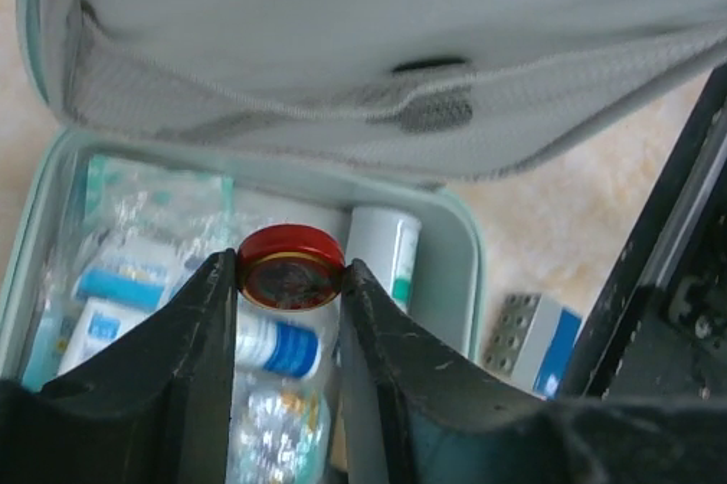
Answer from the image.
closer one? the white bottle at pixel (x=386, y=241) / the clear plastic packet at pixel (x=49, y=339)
Pretty sure it's the clear plastic packet.
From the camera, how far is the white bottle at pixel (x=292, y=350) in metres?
Approximately 0.365 metres.
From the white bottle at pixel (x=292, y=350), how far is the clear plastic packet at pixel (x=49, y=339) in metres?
Somewhere around 0.136 metres.
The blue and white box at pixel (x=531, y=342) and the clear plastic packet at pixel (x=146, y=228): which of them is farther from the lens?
The more distant is the blue and white box.
